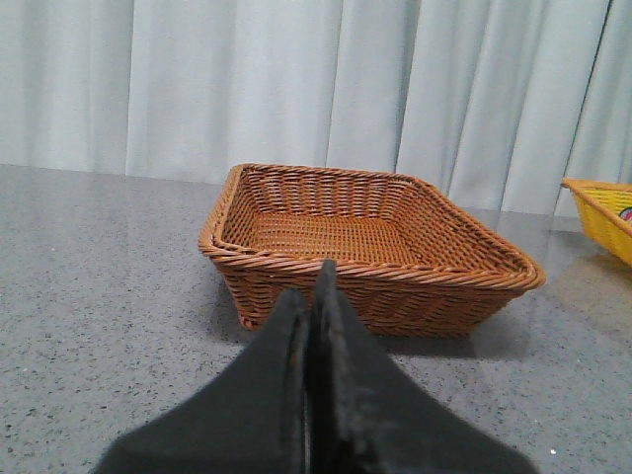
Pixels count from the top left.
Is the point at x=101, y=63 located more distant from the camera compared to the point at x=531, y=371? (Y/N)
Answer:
Y
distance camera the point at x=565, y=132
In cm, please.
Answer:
About 79.1 cm
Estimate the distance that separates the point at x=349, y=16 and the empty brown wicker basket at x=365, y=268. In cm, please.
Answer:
About 52.3 cm
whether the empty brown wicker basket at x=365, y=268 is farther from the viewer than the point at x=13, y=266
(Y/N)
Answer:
N
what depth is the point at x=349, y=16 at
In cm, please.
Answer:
About 71.6 cm
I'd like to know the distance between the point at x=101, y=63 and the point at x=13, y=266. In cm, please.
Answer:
About 41.5 cm
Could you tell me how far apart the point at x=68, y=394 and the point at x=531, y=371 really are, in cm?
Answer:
About 29.1 cm
